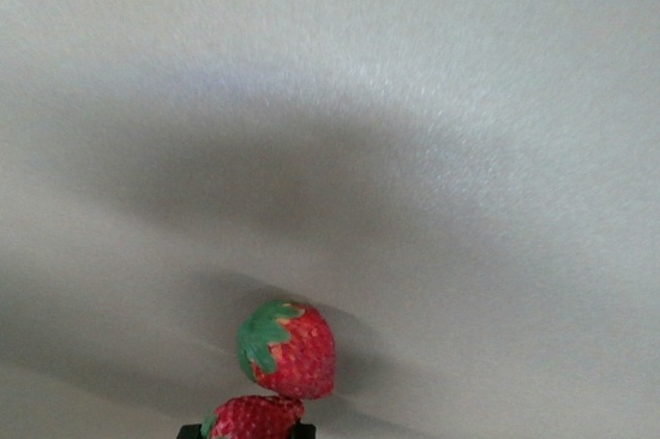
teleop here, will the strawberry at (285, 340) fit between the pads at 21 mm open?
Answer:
nope
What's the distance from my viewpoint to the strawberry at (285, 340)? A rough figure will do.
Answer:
6 in
